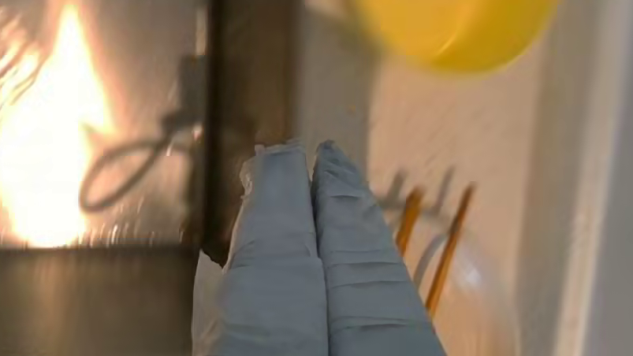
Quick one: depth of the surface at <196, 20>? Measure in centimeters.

47.5cm

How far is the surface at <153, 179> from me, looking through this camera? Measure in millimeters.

470mm

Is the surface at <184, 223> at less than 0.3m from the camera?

No

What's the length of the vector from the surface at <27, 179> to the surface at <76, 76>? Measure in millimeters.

103mm

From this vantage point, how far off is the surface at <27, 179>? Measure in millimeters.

426mm

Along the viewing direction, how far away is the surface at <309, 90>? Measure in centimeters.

30.9cm

